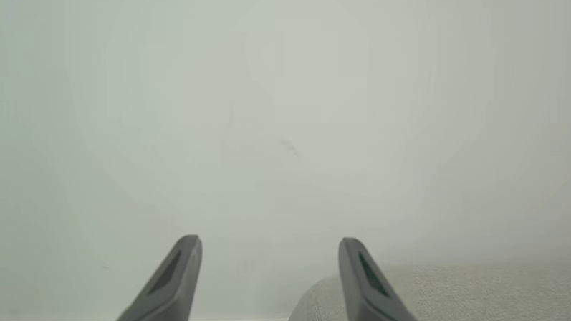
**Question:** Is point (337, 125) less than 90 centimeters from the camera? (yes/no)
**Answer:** yes

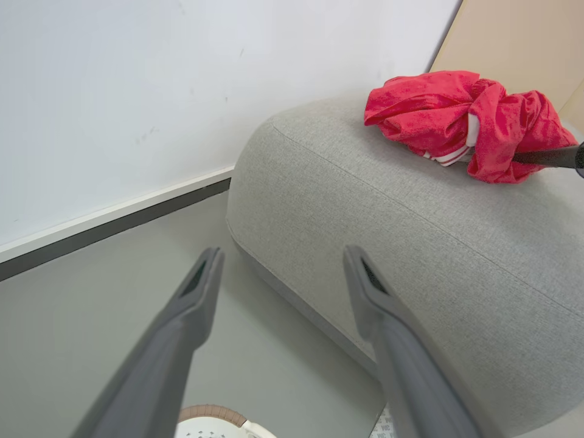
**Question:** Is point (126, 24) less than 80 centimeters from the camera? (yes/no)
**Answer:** yes

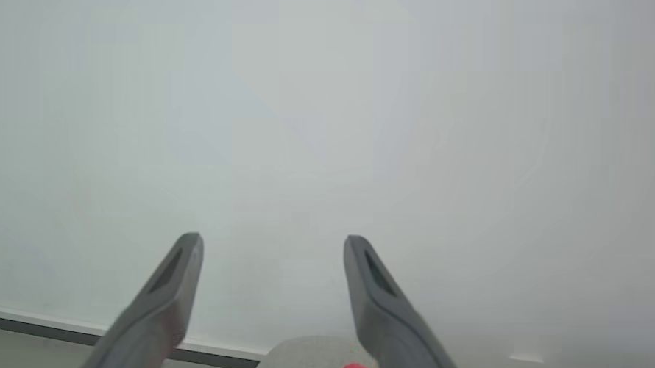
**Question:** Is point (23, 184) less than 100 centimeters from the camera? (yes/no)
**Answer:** yes

